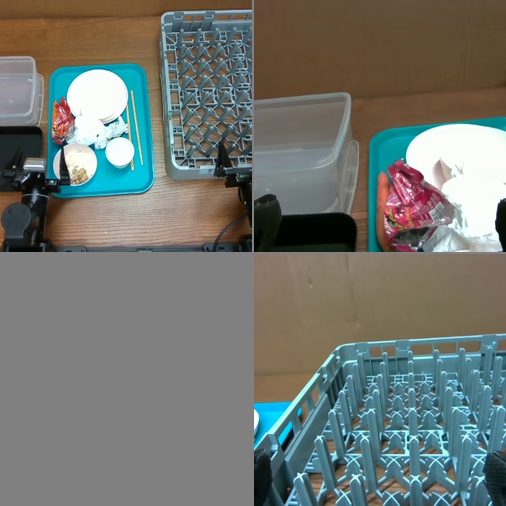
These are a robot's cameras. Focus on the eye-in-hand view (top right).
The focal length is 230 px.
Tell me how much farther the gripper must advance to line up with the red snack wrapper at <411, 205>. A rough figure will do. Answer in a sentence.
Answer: Looking down the gripper's axis, the fingertips are behind the red snack wrapper at <411, 205> by 13 centimeters.
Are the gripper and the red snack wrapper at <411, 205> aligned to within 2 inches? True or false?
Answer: false
